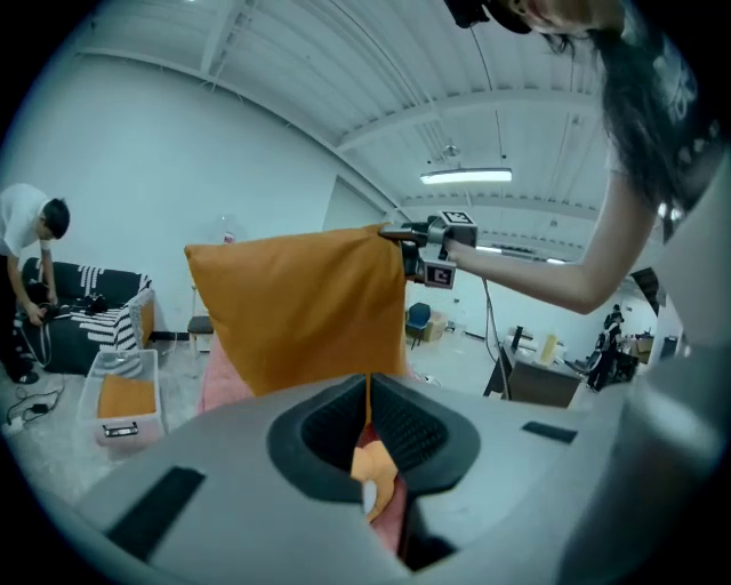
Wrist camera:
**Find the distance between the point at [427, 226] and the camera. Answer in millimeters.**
314

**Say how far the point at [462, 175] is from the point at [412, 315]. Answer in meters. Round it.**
2.46

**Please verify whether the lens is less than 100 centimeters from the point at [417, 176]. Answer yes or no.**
No.

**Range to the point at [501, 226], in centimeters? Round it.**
317

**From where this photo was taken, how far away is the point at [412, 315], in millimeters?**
3244

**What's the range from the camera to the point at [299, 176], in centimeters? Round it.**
189

